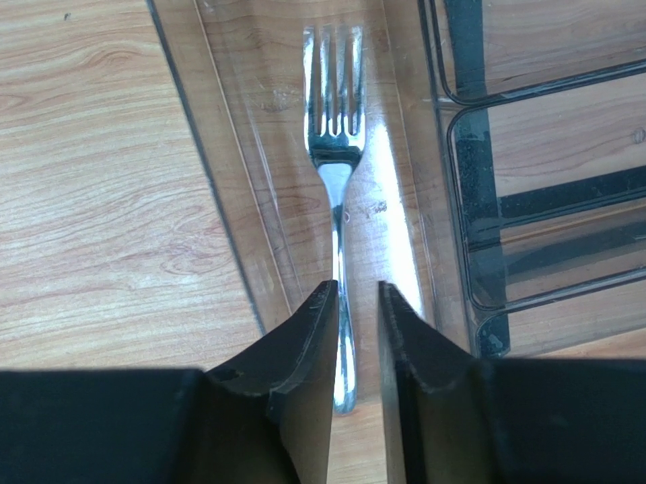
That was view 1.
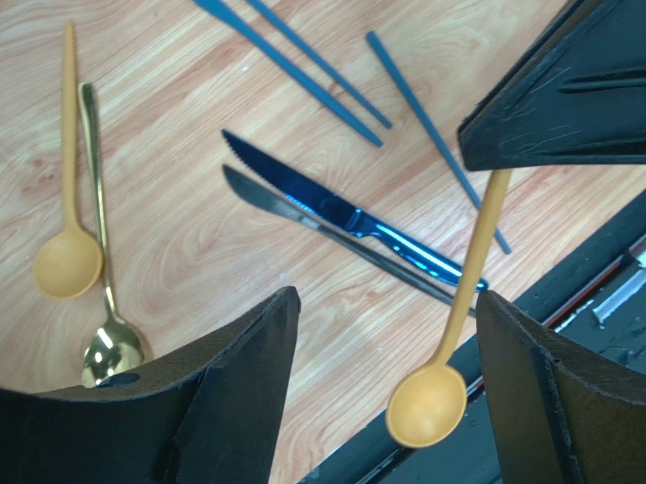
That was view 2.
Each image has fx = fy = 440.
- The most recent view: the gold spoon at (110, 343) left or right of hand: left
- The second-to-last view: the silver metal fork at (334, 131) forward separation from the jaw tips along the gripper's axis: 8 cm
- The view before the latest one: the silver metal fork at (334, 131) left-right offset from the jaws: left 1 cm
